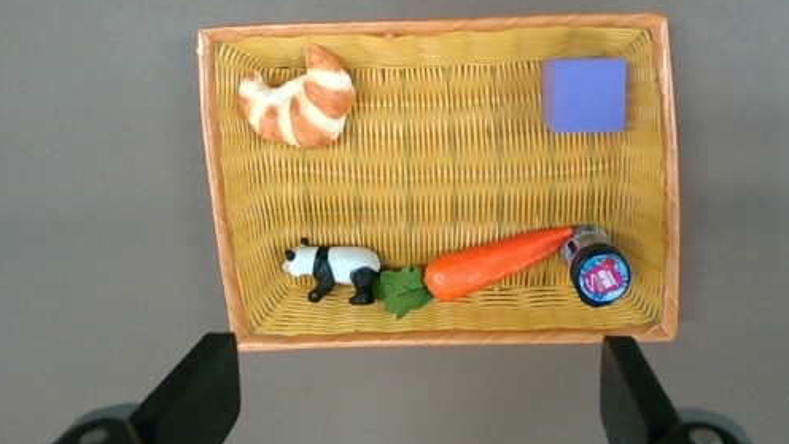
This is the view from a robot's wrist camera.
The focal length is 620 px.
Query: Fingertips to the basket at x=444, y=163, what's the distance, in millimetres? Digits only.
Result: 420
